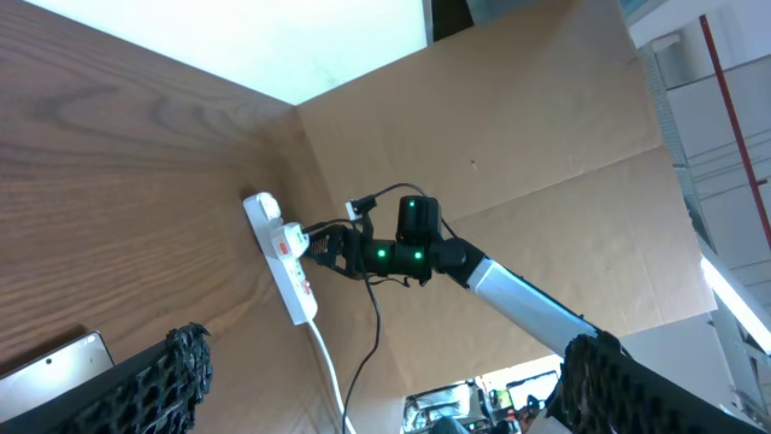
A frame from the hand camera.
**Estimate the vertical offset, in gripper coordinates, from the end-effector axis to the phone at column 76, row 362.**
down 135 millimeters

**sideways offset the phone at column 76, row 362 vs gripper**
left 214 millimeters

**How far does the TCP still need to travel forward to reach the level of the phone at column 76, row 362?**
about 124 millimeters

